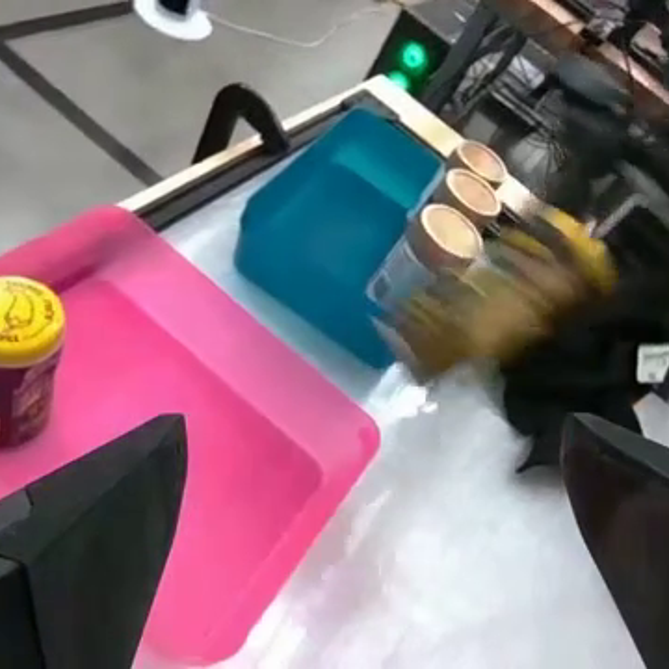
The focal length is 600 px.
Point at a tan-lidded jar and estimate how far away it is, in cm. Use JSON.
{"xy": [463, 192], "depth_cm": 53.9}
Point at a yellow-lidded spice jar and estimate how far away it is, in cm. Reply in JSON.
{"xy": [10, 324], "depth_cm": 29.1}
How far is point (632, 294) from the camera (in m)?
0.306
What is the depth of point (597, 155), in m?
0.310
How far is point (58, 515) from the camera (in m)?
0.068
